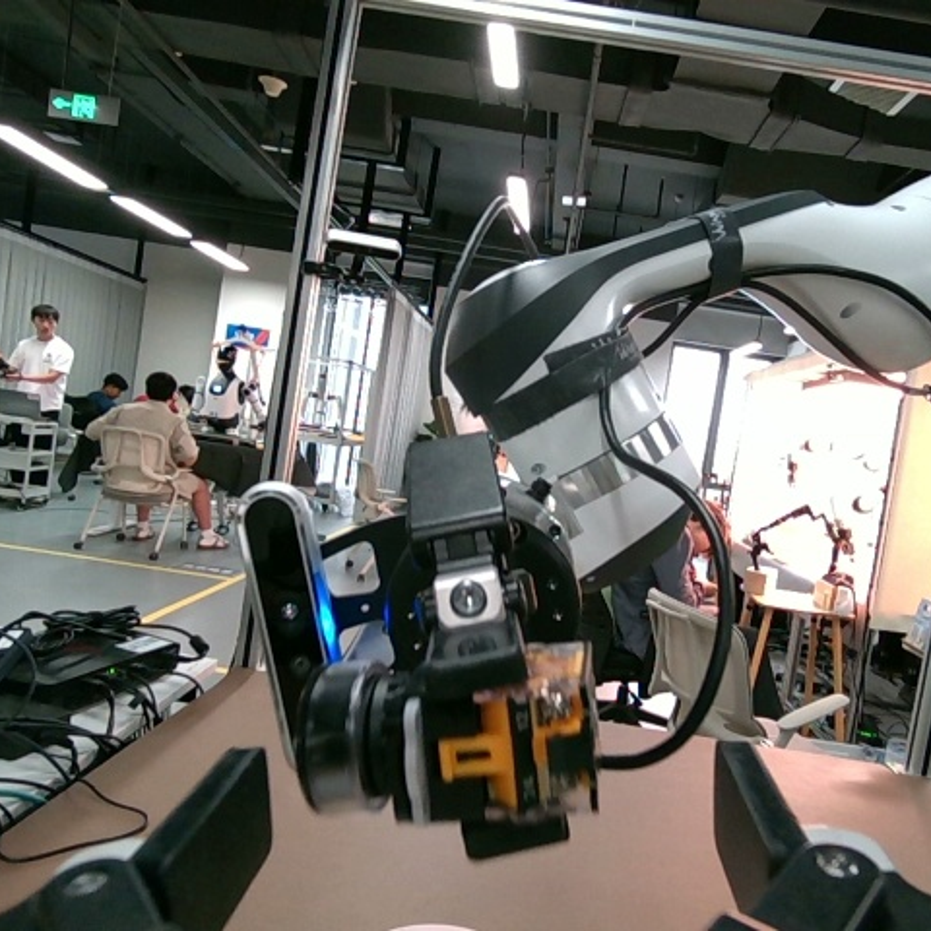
How far is it, along the gripper's heading, from the fingertips to the switch at [499, 747]? Use a full sentence.
The along-axis distance from the fingertips to the switch at [499, 747] works out to 5 cm.
